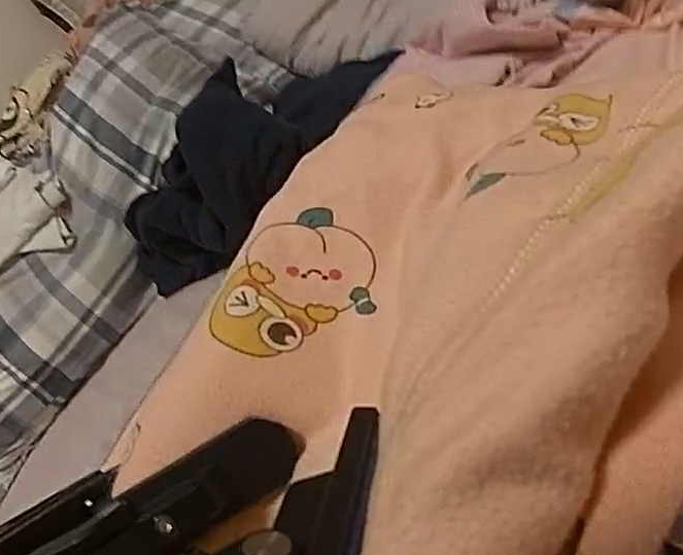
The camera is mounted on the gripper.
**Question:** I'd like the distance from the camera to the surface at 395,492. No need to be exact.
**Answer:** 8 cm.

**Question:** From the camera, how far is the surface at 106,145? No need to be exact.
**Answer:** 77 cm.

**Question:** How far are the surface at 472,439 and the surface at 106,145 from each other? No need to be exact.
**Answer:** 79 cm.

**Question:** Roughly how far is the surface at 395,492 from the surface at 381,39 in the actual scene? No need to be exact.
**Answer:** 74 cm.

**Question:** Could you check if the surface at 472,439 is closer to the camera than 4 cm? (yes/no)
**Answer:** No.

